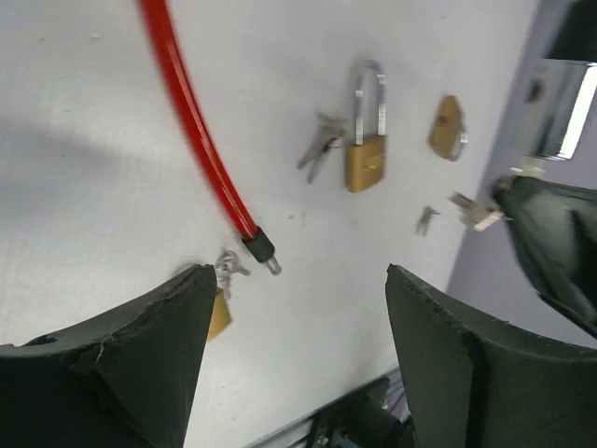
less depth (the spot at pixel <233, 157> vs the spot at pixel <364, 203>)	The spot at pixel <233, 157>
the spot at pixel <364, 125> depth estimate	35.3 centimetres
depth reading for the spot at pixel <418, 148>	45.2 centimetres
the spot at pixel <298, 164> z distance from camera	30.1 centimetres
